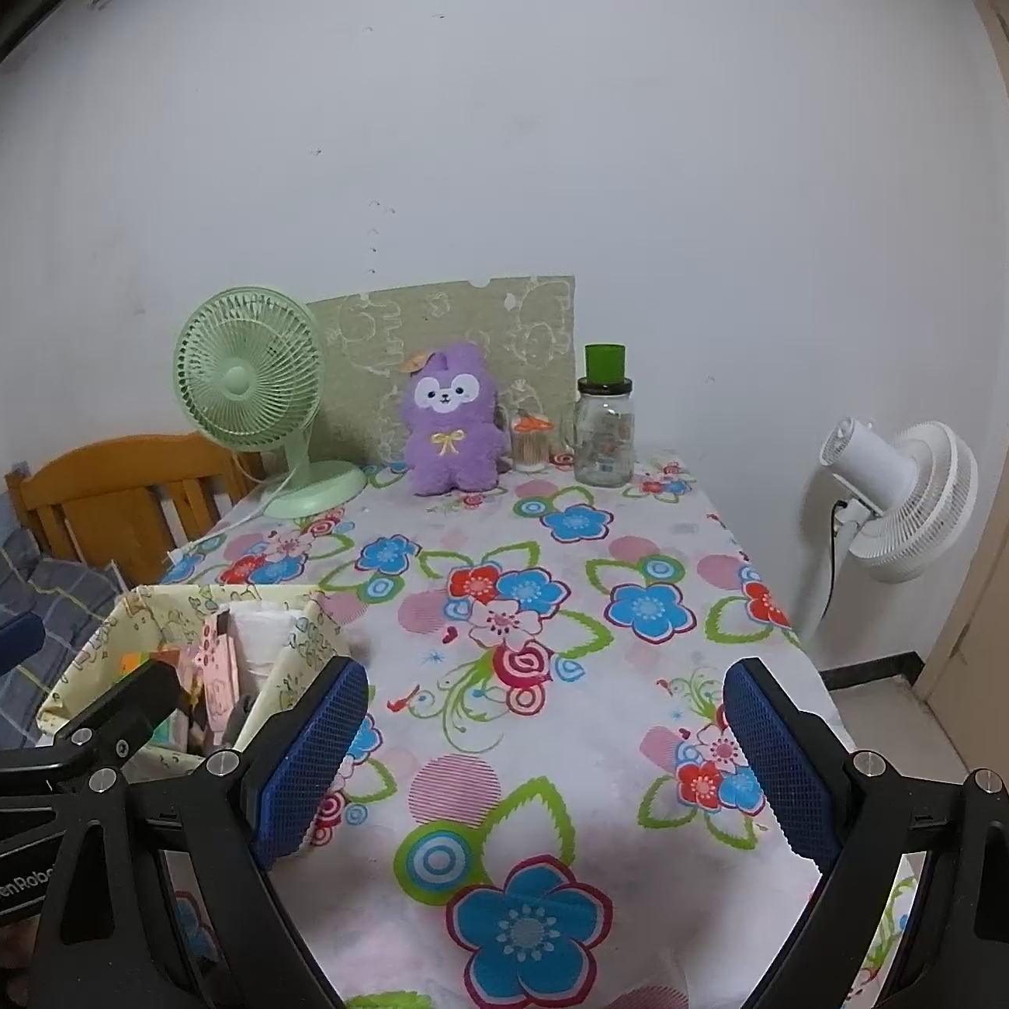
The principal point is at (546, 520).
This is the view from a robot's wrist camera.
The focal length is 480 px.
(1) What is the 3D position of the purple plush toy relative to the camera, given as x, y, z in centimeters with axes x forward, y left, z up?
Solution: (62.4, 11.8, 11.8)
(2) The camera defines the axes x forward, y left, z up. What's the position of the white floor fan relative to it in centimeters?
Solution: (58.8, -58.1, 7.3)
